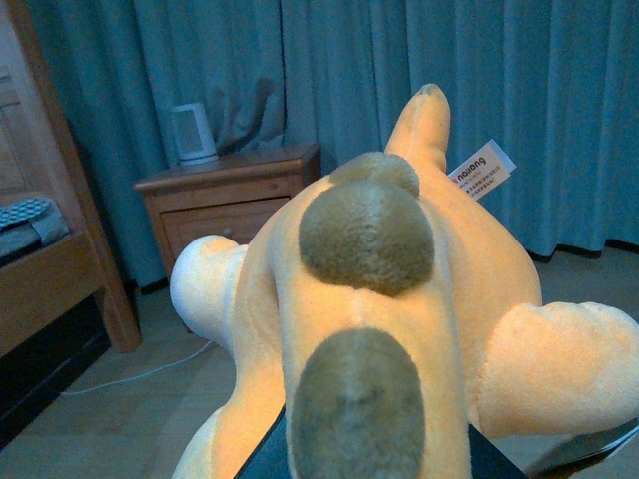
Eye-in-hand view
Pick the nearer of the point at (512,357) and the point at (91,253).
Answer:
point at (512,357)
Please tell me the depth of the point at (310,111) as seen from the camera. In cm, please. A rough figure will do. Number only.
Answer:
127
How far would I have to move to get from the point at (239,129) to the point at (238,74) in a straight line in cm? A rough figure will do. Number only.
Answer:
17
Find the depth of the point at (361,341). In cm, please. A rough figure will do. Number only.
Answer:
6
what is distance between the point at (361,341) and the point at (532,37)
In cm, please. A rough figure will do. Number only.
Answer:
128
please estimate depth for the point at (532,37)
In cm, please. A rough figure will do. Number only.
Answer:
105
